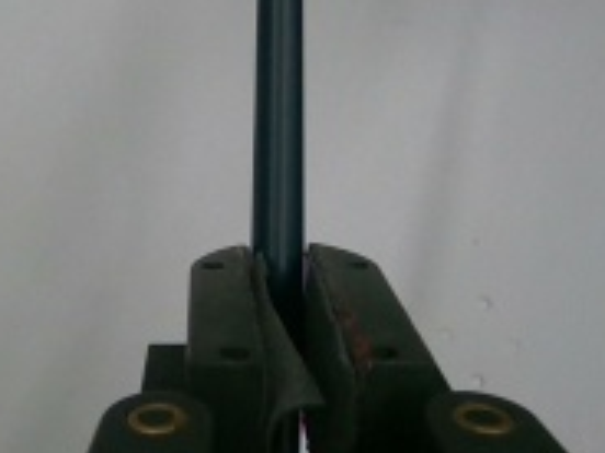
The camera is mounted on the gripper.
A string stretched from the spot at pixel [514, 310] to the spot at pixel [24, 165] would measure 147 mm.
In camera coordinates, the spot at pixel [231, 221] has a depth of 207 mm.
From the lens, the spot at pixel [231, 27] is about 226 mm away.
From the viewpoint of this photo, the spot at pixel [37, 431] is 179 mm away.
A string stretched from the spot at pixel [231, 221] to the spot at pixel [409, 80] would measure 72 mm.
